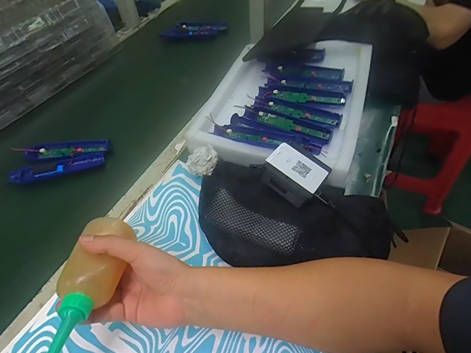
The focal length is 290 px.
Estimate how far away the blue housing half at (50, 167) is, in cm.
55.1
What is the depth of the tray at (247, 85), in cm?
57.2
